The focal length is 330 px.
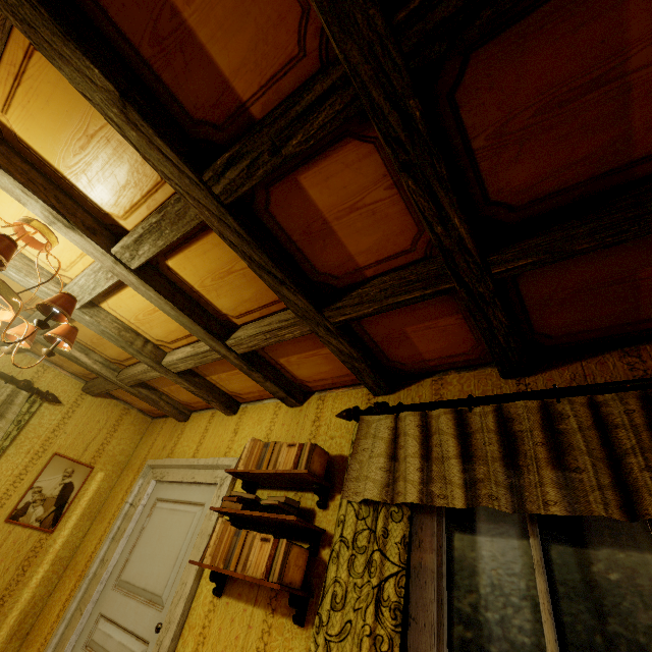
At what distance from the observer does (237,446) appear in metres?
2.89

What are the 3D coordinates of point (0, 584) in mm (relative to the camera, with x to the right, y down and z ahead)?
(-2863, 2271, 2867)

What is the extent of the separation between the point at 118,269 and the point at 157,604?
243 centimetres

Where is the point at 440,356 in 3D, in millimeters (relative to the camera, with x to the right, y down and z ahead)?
(720, 189, 2047)

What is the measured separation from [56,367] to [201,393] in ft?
6.16

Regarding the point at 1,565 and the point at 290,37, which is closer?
the point at 290,37

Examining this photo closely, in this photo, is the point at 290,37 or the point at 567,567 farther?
the point at 567,567

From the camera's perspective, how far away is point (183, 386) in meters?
2.95

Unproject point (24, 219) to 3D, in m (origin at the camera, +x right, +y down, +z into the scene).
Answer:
(-1.71, -0.60, 1.85)

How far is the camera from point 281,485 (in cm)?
230

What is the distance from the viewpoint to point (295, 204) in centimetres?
145

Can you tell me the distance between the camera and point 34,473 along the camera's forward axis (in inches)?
126

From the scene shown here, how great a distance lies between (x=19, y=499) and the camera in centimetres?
308

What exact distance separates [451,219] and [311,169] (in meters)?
0.59

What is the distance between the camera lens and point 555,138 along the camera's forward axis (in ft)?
3.50

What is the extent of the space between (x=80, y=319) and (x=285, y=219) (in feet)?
6.22

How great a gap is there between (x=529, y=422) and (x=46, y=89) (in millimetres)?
2460

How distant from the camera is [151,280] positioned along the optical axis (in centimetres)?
193

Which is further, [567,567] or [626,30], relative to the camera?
[567,567]

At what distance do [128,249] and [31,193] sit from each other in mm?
463

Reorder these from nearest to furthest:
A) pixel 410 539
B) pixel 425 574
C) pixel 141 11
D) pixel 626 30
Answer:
pixel 626 30 < pixel 141 11 < pixel 425 574 < pixel 410 539

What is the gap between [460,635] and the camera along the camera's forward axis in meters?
1.37

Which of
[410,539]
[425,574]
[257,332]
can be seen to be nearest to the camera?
[425,574]
